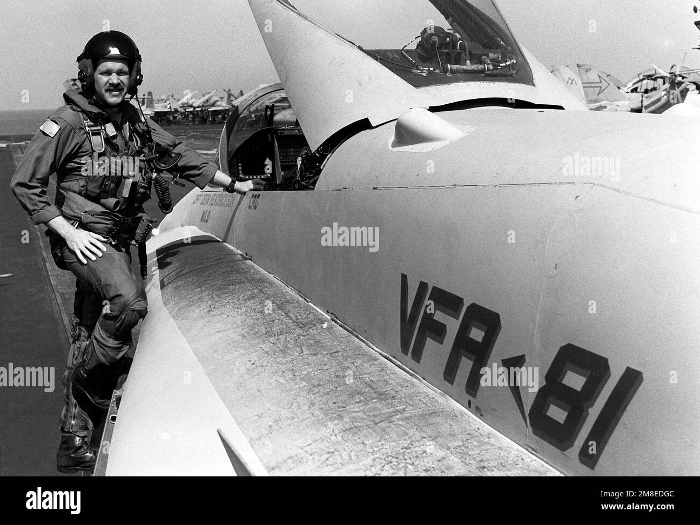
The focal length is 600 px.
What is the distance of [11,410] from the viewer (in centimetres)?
468

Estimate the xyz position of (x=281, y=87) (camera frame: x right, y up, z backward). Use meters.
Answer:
(-0.73, 1.88, -6.47)

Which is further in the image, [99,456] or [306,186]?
[306,186]

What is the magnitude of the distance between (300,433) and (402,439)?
0.39 meters

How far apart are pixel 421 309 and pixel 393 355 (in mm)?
380

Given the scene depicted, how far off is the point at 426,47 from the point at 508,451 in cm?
296

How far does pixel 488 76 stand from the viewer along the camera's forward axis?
3.81 meters

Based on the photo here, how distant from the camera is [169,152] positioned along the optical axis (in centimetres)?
418

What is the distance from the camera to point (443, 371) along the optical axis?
2516mm

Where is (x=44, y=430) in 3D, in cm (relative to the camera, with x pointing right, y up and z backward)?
(-222, -122, -438)

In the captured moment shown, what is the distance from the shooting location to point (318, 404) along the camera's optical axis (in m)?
2.50

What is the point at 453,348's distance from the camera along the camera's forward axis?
243cm

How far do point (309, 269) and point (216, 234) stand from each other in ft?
7.57

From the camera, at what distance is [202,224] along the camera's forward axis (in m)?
6.32

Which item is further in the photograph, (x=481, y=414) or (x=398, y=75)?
(x=398, y=75)

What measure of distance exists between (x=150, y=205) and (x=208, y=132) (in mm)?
40966

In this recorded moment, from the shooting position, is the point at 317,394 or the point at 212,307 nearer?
the point at 317,394

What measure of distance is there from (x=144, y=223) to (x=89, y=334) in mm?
802

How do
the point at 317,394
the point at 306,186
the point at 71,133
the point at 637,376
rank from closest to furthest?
the point at 637,376 → the point at 317,394 → the point at 71,133 → the point at 306,186

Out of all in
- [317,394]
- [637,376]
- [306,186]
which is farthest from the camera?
[306,186]

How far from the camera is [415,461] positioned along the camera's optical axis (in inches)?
81.6

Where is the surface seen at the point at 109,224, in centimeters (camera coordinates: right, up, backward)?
(-143, 22, -360)

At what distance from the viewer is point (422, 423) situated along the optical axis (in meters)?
2.32
